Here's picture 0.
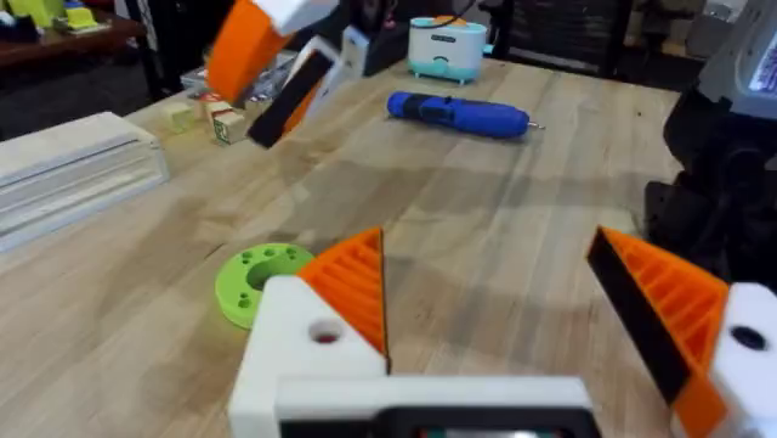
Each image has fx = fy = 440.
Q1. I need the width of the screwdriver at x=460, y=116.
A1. 44 mm

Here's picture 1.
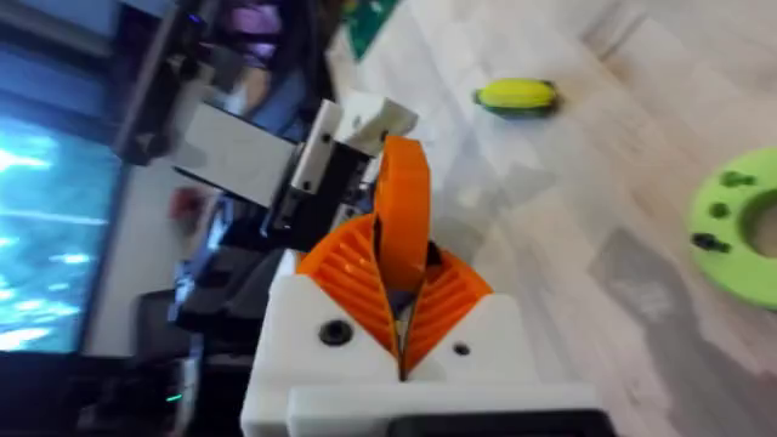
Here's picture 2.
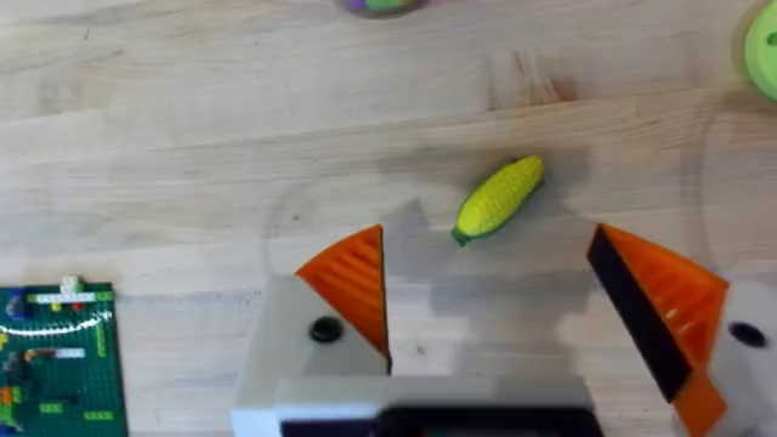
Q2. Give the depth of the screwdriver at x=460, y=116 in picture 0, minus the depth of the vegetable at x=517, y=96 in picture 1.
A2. 219 mm

